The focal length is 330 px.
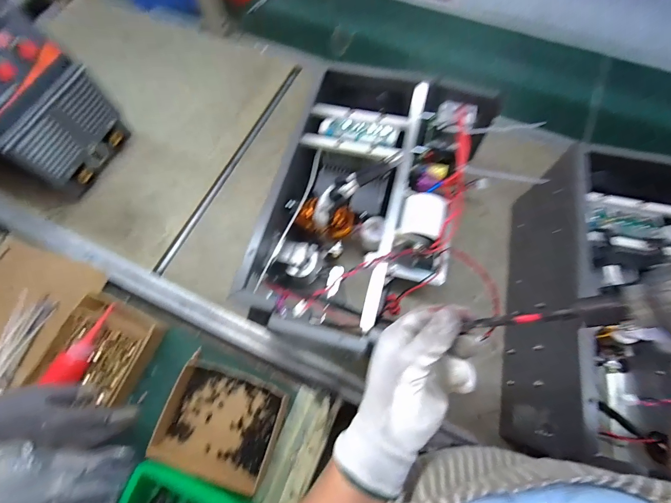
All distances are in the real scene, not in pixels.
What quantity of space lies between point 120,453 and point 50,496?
0.073 metres

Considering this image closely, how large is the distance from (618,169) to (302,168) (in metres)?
0.531

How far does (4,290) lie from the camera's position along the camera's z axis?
0.595 m

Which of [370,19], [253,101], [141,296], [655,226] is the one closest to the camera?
[655,226]

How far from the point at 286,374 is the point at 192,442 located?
6.68 inches

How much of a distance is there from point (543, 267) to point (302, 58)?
740 mm

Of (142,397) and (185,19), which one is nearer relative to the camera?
(142,397)

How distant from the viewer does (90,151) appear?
0.663 meters

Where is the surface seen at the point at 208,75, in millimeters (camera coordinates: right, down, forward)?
(-319, -443, 825)

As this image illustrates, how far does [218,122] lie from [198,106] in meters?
0.074

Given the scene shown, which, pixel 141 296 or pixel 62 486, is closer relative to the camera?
pixel 62 486

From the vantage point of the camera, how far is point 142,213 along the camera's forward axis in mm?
670

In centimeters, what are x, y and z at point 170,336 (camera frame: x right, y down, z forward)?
(-28.5, 14.8, 56.7)

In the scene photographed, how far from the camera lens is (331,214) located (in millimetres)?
526

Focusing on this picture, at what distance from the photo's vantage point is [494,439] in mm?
513

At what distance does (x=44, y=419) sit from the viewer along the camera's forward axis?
387mm

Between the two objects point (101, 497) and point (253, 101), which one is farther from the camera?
point (253, 101)

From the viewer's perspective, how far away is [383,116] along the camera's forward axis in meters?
0.547

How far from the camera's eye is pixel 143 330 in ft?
1.762

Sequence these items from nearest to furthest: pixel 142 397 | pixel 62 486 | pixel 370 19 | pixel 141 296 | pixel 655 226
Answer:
pixel 62 486 → pixel 655 226 → pixel 142 397 → pixel 141 296 → pixel 370 19

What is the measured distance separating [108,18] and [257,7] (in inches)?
16.58

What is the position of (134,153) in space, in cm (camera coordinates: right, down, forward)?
(-45.6, -22.1, 74.0)

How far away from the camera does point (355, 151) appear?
20.98 inches
